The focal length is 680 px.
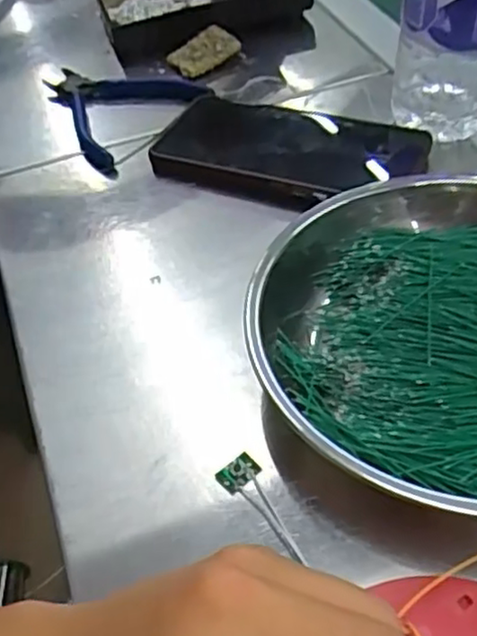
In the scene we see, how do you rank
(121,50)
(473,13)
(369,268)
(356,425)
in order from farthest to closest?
(121,50) → (473,13) → (369,268) → (356,425)

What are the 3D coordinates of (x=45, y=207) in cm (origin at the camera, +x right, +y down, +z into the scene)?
(-12.8, -7.3, 45.9)

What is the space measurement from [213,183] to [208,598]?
0.294 meters

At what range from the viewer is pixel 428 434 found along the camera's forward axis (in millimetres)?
270

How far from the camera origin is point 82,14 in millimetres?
786

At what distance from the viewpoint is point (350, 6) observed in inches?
26.72

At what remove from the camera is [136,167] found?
0.449 metres

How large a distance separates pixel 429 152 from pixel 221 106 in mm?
143

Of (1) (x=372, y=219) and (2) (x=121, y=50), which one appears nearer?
(1) (x=372, y=219)

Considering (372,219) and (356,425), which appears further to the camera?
(372,219)

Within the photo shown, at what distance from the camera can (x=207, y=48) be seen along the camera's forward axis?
20.71 inches

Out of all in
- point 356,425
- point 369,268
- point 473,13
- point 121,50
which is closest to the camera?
point 356,425

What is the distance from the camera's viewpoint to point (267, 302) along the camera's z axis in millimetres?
385

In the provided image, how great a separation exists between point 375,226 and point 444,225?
0.117 feet

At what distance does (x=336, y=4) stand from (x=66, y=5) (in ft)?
1.057

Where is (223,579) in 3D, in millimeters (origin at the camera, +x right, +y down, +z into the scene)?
(-4, 68, 174)

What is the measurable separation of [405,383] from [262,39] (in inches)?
15.40

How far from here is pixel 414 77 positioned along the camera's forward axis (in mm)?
455

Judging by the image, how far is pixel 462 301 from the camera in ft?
1.035

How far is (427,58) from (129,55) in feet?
0.789

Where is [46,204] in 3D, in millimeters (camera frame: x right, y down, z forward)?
(-127, -75, 459)

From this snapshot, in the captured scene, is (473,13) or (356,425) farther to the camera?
(473,13)

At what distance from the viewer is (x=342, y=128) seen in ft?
1.426
